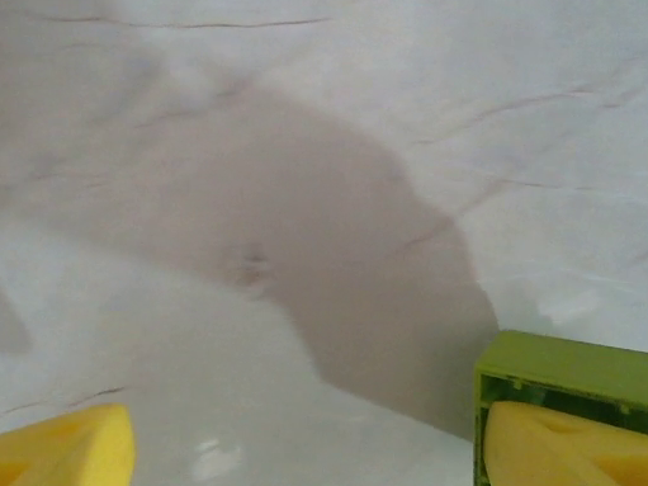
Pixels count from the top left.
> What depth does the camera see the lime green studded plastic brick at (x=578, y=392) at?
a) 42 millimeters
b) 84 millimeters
b)
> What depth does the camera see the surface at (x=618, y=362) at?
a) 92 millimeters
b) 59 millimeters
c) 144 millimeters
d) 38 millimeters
a)
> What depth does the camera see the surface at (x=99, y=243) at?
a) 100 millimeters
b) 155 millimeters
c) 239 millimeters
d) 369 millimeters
a)
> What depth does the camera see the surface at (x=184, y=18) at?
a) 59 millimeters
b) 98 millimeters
b)
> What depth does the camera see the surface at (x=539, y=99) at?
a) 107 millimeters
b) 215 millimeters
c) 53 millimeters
a)
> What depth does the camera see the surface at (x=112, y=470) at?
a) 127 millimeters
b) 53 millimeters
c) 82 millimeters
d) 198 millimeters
c)
